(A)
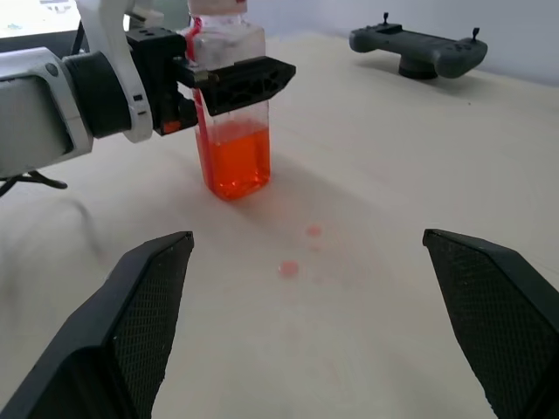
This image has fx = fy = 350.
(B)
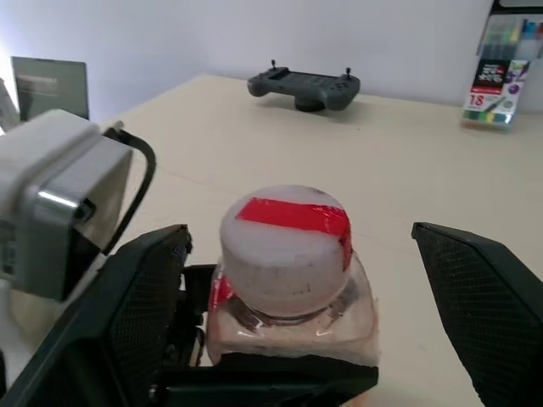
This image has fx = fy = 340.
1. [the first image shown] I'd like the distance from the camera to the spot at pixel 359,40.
The camera is 56.8 centimeters from the spot at pixel 359,40.
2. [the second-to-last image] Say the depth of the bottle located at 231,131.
26.6 centimeters, roughly.
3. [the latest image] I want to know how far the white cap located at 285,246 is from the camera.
8.0 centimeters or so.
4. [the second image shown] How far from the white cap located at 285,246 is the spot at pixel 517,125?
59.7 centimeters or so.
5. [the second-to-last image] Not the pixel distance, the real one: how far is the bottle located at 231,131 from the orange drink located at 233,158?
My estimate is 2.5 centimeters.
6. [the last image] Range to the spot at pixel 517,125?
I'd estimate 51.7 centimeters.
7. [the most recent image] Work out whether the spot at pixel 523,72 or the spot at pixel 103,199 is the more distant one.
The spot at pixel 523,72 is the farther one.
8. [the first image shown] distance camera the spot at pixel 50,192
31.4 centimeters or so.
